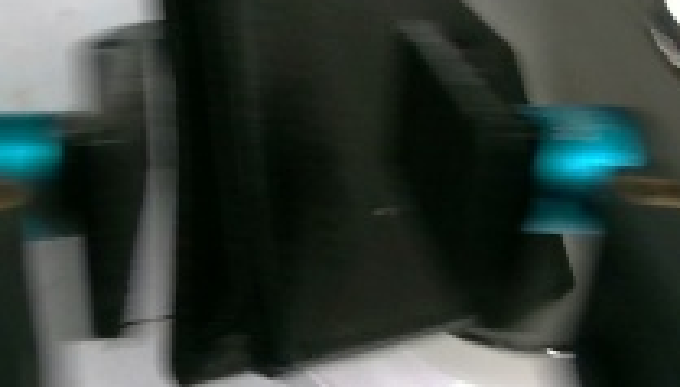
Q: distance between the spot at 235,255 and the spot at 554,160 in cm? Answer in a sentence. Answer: From the spot at 235,255 to the spot at 554,160 it is 4.4 centimeters.
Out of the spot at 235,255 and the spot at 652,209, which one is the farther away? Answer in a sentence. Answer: Between the spot at 235,255 and the spot at 652,209, the one lying at greater depth is the spot at 235,255.
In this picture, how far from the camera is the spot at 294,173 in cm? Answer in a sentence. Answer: The camera sees the spot at 294,173 at a depth of 10.7 centimeters.
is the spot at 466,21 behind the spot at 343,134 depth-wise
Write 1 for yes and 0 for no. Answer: 1
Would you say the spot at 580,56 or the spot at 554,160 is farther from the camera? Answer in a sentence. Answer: Between the spot at 580,56 and the spot at 554,160, the one lying at greater depth is the spot at 580,56.
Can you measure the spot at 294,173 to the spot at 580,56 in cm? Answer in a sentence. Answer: The straight-line distance between the spot at 294,173 and the spot at 580,56 is 13.5 centimeters.
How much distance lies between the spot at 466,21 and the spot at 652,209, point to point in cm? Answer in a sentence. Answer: The distance of the spot at 466,21 from the spot at 652,209 is about 8.9 centimeters.
